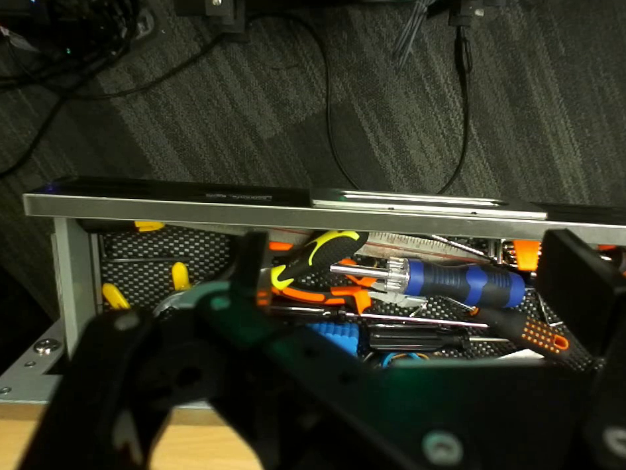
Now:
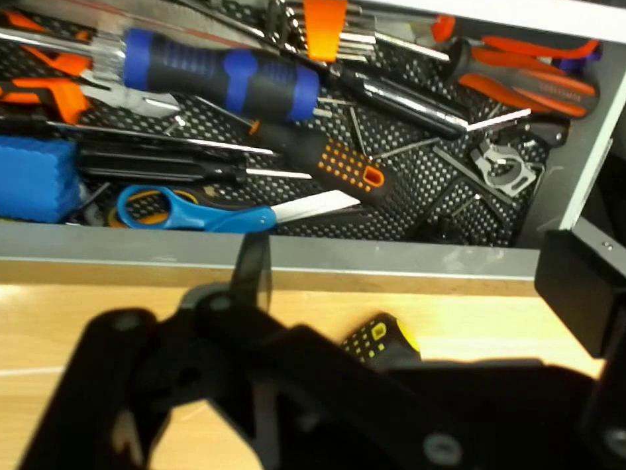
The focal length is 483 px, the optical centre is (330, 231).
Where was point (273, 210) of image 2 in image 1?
hidden
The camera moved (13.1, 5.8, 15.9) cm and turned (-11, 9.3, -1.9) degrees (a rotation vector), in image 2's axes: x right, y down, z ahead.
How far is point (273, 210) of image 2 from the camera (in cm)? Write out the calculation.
In image 1: hidden, so can't triangulate
Estimated depth ~ 34.8 cm
